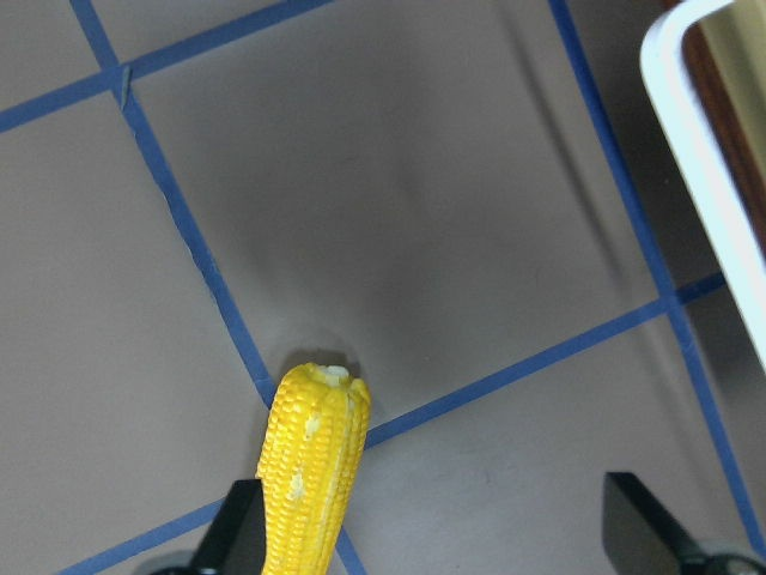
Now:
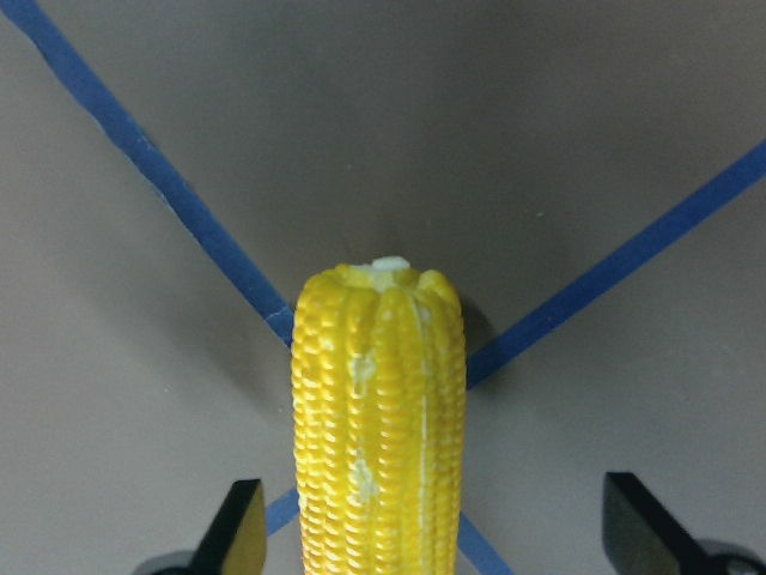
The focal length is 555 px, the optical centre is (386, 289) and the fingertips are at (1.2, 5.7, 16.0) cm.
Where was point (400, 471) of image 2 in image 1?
[318, 484]
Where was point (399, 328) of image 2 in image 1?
[336, 408]
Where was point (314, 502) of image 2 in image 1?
[265, 494]
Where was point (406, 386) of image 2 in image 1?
[332, 439]
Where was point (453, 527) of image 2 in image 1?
[338, 526]
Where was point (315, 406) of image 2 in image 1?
[280, 440]
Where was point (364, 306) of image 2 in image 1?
[321, 393]
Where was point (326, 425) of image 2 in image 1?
[284, 452]
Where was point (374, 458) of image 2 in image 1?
[306, 475]
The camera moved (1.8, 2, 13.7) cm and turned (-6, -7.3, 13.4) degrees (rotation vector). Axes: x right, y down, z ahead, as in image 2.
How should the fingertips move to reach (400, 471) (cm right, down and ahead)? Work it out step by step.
Match in image 1: (318, 484)
Lens distortion: small
Without the rotation = (318, 484) rotated by (6, 7.3, -13.4) degrees = (428, 423)
Shift in y = 423 - 471 = -48 px
Pixels from centre = 423 - 289 = 134 px
Depth = (focal length * move down - pixels from centre * move ahead) / shift = (555 * 2 - 134 * 13.7) / (-48) = (1110 - 1835.8) / (-48) = -725.8 / (-48) = 15.1 cm
Right of the camera = (x - centre x) * depth / focal length = (400 - 386) * 15.1 / 555 = 0.4 cm
Down from the camera = (y - centre y) * depth / focal length = (471 - 289) * 15.1 / 555 = 5.0 cm
Offset = (right, down, depth) - fingertips = (0.4, 5.0, 15.1) - (1.2, 5.7, 16.0) = (-0.8, -0.7, -0.9) cm
If I closed now, would that point be between the fingertips? yes
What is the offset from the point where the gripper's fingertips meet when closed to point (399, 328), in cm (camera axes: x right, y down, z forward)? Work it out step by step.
Match in image 1: (336, 408)
Lens distortion: small
Without the rotation = (336, 408) rotated by (6, 7.3, -13.4) degrees = (428, 349)
Shift in x = 428 - 399 = 29 px
Pixels from centre = 428 - 386 = 42 px
Depth = (focal length * move right - pixels from centre * move ahead) / shift = (555 * 1.8 - 42 * 13.7) / 29 = (999 - 575.4) / 29 = 423.6 / 29 = 14.6 cm
Right of the camera = (x - centre x) * depth / focal length = (399 - 386) * 14.6 / 555 = 0.3 cm
Down from the camera = (y - centre y) * depth / focal length = (328 - 289) * 14.6 / 555 = 1.0 cm
Offset = (right, down, depth) - fingertips = (0.3, 1.0, 14.6) - (1.2, 5.7, 16.0) = (-0.9, -4.7, -1.4) cm
If I closed now, would that point be between the fingertips? no
